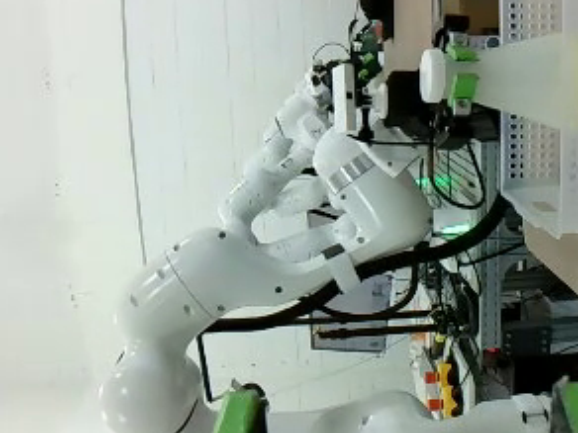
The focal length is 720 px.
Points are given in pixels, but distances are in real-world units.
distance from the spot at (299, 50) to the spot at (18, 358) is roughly 2.4 meters
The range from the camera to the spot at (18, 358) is 4.1 meters.
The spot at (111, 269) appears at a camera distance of 4.0 meters.
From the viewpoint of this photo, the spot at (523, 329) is 2.0 meters away.
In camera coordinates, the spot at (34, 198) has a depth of 3.9 meters.
